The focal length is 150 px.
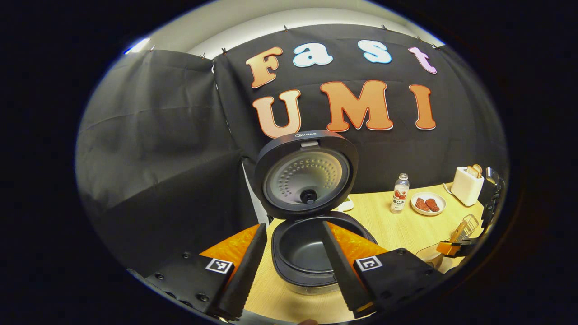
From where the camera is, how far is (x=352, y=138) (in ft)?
2.207

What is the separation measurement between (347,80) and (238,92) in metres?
0.736

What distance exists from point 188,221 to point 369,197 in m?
0.968

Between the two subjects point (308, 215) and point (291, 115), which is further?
point (291, 115)

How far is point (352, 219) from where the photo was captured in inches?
13.15

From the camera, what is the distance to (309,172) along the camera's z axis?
311 mm

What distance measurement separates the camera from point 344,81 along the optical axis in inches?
23.13

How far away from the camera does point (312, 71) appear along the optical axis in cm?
63.5

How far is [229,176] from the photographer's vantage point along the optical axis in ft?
3.072

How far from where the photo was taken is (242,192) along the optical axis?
1078 millimetres

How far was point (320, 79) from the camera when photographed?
2.080 ft

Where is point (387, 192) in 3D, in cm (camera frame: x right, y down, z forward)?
(55.2, 17.8, 66.7)

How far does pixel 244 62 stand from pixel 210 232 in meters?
1.314

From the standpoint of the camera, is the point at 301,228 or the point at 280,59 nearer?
the point at 301,228

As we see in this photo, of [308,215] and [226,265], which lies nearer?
[226,265]

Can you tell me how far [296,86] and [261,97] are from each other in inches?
9.45

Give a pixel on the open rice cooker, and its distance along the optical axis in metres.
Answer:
(312, 253), 0.325 metres

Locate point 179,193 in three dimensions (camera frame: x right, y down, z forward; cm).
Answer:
(-53.4, 16.3, 53.9)
